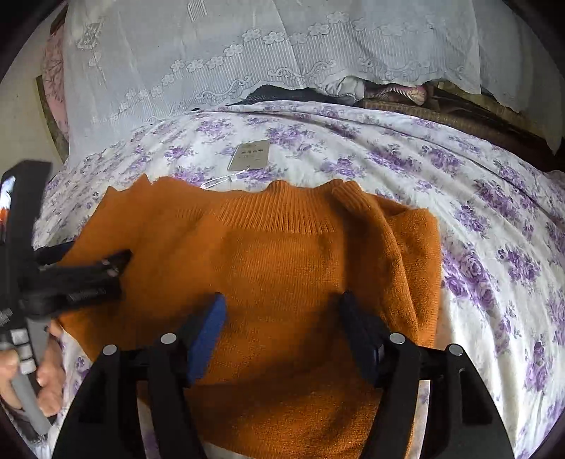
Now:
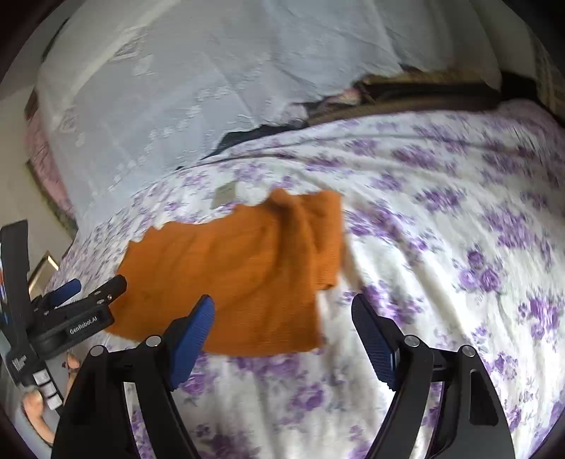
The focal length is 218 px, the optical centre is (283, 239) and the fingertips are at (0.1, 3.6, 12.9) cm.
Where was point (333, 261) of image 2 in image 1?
[432, 326]
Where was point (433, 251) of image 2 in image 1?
[515, 337]
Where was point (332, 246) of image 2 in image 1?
[432, 306]
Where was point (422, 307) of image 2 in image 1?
[497, 406]
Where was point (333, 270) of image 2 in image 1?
[432, 339]
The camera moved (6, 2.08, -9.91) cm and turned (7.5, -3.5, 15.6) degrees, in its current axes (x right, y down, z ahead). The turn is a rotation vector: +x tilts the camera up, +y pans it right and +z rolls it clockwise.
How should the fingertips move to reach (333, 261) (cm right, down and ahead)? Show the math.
In image 1: (432, 326)
Lens distortion: too large to triangulate
Estimated depth ≈ 17.6 cm
Right of the camera = (x − centre x) × depth / focal length = (333 − 283) × 17.6 / 218 = 4.0 cm
Down from the camera = (y − centre y) × depth / focal length = (261 − 239) × 17.6 / 218 = 1.8 cm
From the fingertips = (right, down, depth) − fingertips = (4.0, 1.8, 17.6) − (0.1, 3.6, 12.9) = (3.9, -1.8, 4.7) cm
Is that point where the fingertips would close? no
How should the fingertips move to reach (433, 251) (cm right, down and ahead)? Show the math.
In image 1: (515, 337)
Lens distortion: too large to triangulate
Estimated depth ≈ 15.5 cm
Right of the camera ≈ 12.9 cm
Down from the camera ≈ 1.0 cm
From the fingertips = (right, down, depth) − fingertips = (12.9, 1.0, 15.5) − (0.1, 3.6, 12.9) = (12.8, -2.6, 2.6) cm
Is that point where the fingertips would close? no
